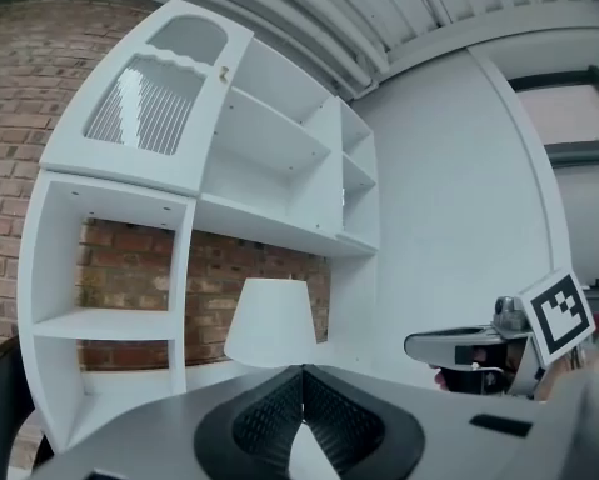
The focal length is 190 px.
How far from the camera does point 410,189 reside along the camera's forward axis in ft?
3.348

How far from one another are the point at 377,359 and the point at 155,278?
116.4cm

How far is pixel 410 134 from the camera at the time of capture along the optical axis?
1066 mm

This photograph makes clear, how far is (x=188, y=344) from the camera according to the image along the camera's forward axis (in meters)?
0.505

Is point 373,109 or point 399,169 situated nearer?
point 399,169

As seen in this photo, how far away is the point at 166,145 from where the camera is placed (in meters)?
0.290

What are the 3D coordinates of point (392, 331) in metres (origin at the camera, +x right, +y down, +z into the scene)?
(0.525, 0.502, 0.917)

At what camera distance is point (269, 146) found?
636mm

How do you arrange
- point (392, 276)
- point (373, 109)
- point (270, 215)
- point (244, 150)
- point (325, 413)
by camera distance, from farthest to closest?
point (373, 109) > point (392, 276) > point (244, 150) > point (270, 215) > point (325, 413)

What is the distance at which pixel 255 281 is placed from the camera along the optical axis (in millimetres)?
366

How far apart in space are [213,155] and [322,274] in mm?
723

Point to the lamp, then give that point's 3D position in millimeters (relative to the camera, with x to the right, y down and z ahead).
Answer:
[270, 320], at (-55, 152, 332)

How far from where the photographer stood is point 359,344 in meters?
0.719

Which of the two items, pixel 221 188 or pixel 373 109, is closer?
pixel 221 188

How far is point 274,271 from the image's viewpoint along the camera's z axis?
2.547 feet

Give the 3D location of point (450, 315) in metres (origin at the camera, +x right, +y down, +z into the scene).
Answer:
(0.743, 0.344, 0.730)

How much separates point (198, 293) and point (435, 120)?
5.062 ft

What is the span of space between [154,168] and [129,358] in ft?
1.792
